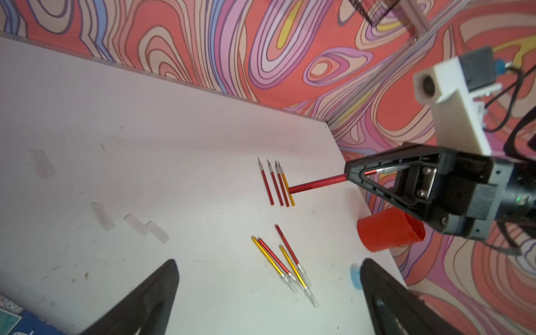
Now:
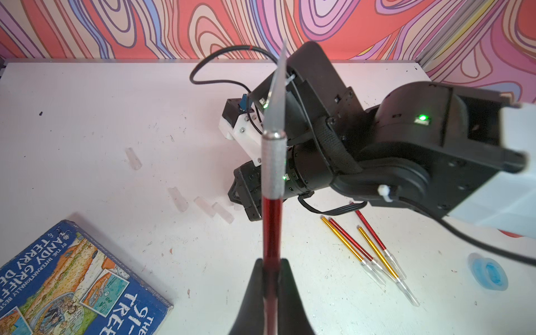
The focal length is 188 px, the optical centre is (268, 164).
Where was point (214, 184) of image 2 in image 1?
[150, 201]
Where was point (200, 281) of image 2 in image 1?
hidden
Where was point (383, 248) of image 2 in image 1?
[297, 263]
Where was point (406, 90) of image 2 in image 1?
moved
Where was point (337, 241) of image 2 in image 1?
[263, 258]
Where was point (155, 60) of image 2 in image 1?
[87, 56]
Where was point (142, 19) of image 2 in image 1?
[84, 13]
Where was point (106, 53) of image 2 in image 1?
[15, 29]
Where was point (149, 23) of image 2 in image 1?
[92, 19]
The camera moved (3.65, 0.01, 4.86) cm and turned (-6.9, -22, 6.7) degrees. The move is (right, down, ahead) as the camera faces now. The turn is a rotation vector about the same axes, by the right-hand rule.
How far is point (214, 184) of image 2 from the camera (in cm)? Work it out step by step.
In image 1: (150, 201)
Lens distortion: small
Without the rotation = (150, 201) rotated by (6.9, 22, -6.7) degrees = (238, 182)
Shift in x = 238 − 214 = 24 px
Pixels from centre = 238 − 268 = -30 px
Depth = (focal length × move right − pixels from centre × move ahead) ÷ shift = (188 × 3.65 − (-30) × 4.86) ÷ 24 = (686.2 − (-145.8)) ÷ 24 = 832 ÷ 24 = 34.7 cm
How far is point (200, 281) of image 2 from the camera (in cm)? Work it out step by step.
In image 1: hidden, so can't triangulate
Estimated depth ≈ 28.0 cm
